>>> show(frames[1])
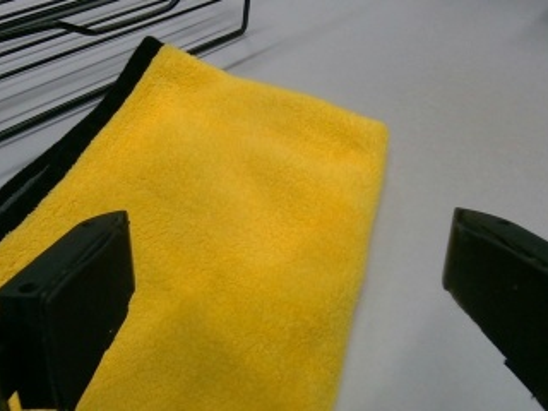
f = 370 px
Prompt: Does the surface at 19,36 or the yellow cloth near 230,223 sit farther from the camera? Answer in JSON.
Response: {"result": "surface at 19,36"}

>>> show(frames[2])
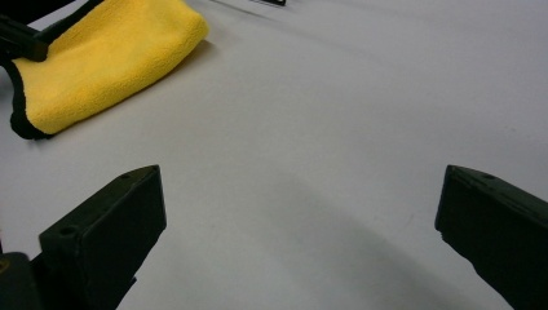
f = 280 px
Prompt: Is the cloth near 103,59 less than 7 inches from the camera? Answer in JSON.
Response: {"result": false}

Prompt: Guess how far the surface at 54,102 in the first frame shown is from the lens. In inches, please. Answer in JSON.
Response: {"result_in": 8.4}

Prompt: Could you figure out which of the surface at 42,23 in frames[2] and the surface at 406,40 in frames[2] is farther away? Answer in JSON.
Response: {"result": "surface at 42,23 in frames[2]"}

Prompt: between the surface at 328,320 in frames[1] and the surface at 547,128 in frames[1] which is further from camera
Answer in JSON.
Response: {"result": "surface at 547,128 in frames[1]"}

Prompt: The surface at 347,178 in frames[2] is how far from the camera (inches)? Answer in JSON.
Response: {"result_in": 6.4}

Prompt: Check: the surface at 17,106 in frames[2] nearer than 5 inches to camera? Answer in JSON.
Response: {"result": false}

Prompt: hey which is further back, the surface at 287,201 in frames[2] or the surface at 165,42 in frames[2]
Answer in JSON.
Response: {"result": "surface at 165,42 in frames[2]"}

